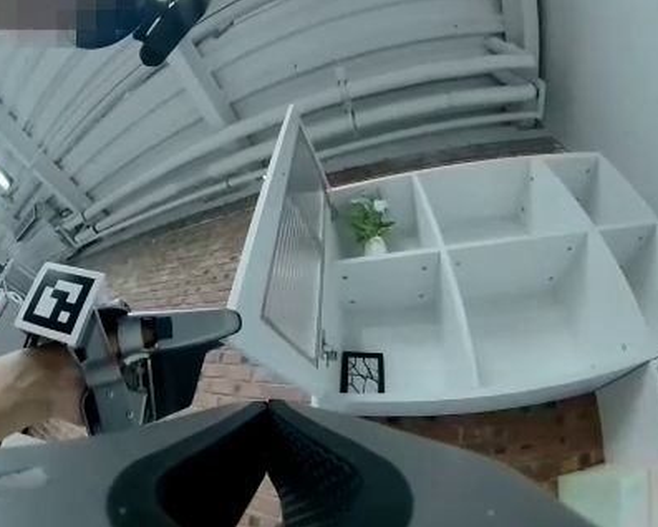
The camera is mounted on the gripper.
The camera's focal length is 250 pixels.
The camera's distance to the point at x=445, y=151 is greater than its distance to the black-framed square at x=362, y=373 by 69 cm.
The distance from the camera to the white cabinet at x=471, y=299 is 73 cm.
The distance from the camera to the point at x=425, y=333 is 69 cm.
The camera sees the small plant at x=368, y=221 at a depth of 82 cm.
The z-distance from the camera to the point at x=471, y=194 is 81 cm.
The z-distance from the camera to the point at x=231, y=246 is 131 cm.
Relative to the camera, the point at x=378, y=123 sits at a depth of 121 cm.
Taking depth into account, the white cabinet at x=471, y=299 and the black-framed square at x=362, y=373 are 40 cm apart.
